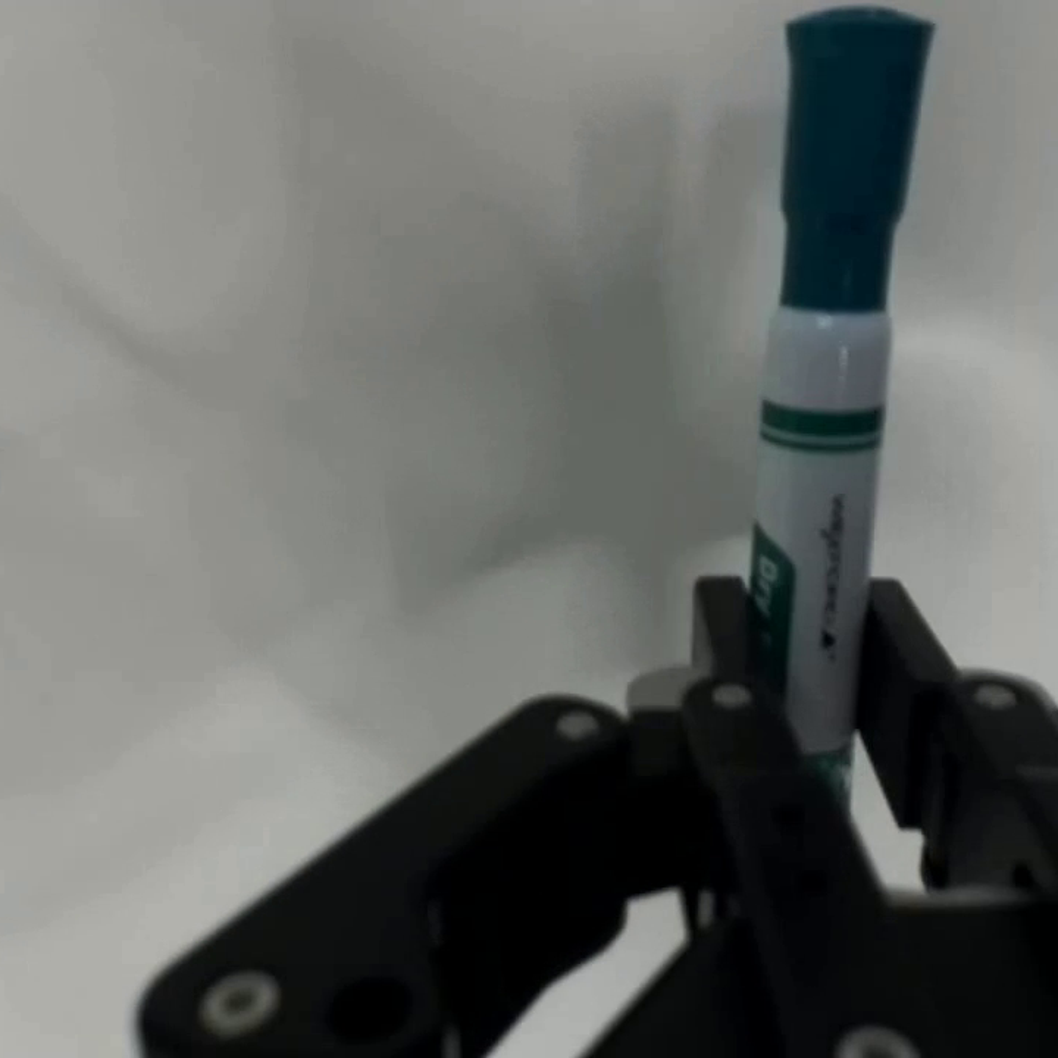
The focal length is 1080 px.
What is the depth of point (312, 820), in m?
0.25
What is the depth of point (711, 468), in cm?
21.8
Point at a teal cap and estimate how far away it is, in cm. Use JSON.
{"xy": [857, 46], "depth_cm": 12.9}
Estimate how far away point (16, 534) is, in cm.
22.1
